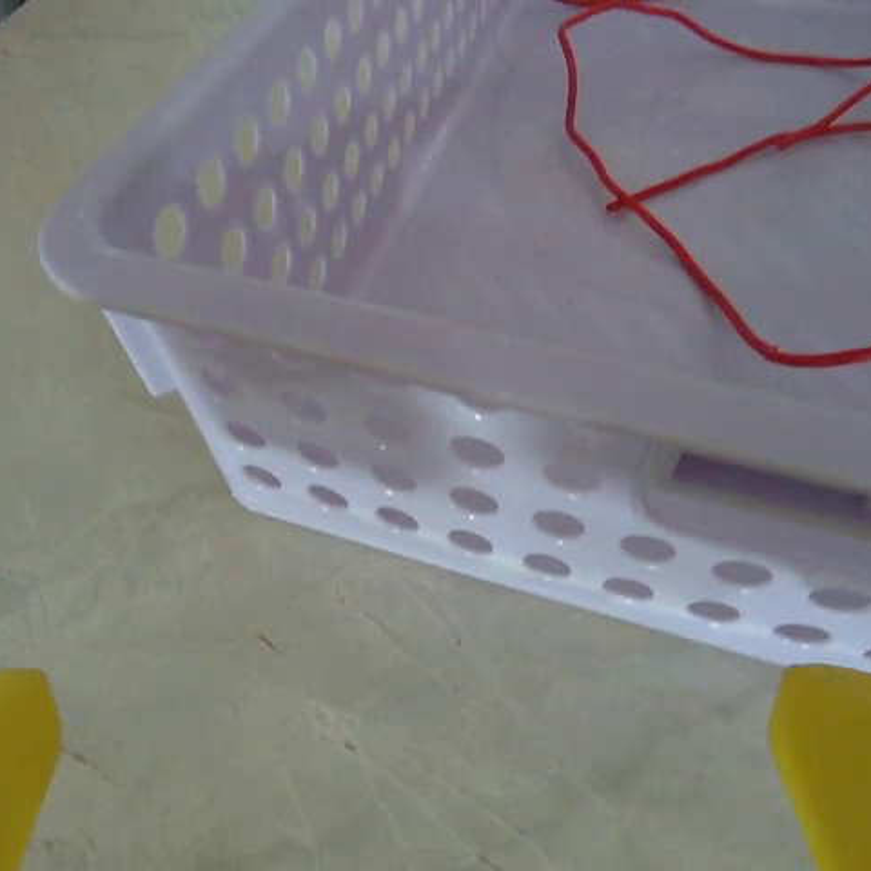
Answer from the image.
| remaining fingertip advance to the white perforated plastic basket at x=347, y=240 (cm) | 13 |
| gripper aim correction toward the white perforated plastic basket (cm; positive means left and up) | (2, 4) |
